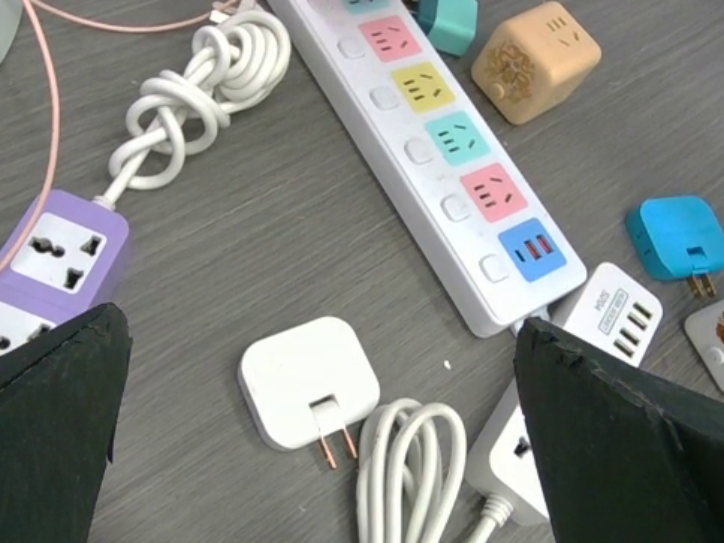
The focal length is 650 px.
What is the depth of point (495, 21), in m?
0.509
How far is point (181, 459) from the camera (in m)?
0.312
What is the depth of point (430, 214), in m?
0.375
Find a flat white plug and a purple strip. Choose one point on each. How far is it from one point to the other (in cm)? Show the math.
Flat white plug: pixel (307, 374), depth ≈ 33.0 cm
Purple strip: pixel (38, 278), depth ≈ 30.1 cm
Gap in the image plane ≈ 13.4 cm
Depth gap = 33.0 - 30.1 = 2.9 cm
Total distance = sqrt(gap in the image plane^2 + depth gap^2) = sqrt(13.4^2 + 2.9^2) = 13.7 cm
